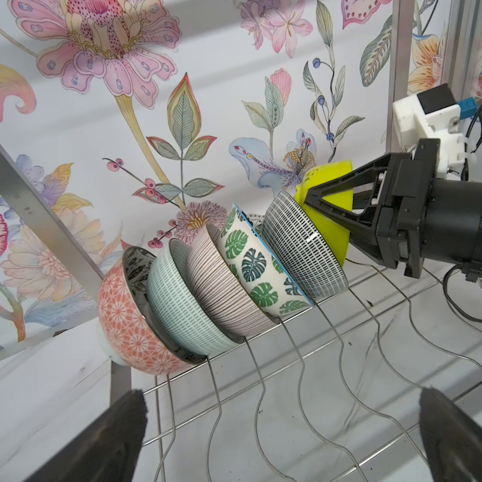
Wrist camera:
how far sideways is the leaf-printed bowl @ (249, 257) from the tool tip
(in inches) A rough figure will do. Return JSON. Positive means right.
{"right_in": -1}

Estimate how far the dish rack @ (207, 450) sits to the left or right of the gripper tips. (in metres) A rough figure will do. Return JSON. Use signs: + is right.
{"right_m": -0.06}

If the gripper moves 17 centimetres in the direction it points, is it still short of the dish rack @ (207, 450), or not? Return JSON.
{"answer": false}

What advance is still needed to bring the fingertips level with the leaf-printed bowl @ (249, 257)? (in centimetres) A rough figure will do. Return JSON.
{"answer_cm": 14}

